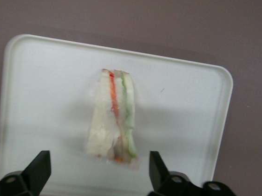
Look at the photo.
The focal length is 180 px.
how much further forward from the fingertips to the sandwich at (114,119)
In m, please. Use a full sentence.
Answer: Only counting the approach direction, the sandwich at (114,119) is forward of the fingertip plane by 0.143 m.
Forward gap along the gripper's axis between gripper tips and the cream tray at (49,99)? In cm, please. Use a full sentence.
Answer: Looking down the gripper's axis, the fingertips are behind the cream tray at (49,99) by 13.8 cm.
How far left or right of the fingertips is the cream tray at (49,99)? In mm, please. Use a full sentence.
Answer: I need to move sideways to line up with the cream tray at (49,99), and the move is 95 mm left.
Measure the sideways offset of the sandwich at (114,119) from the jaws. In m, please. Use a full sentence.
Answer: I need to move sideways to line up with the sandwich at (114,119), and the move is 0.013 m right.
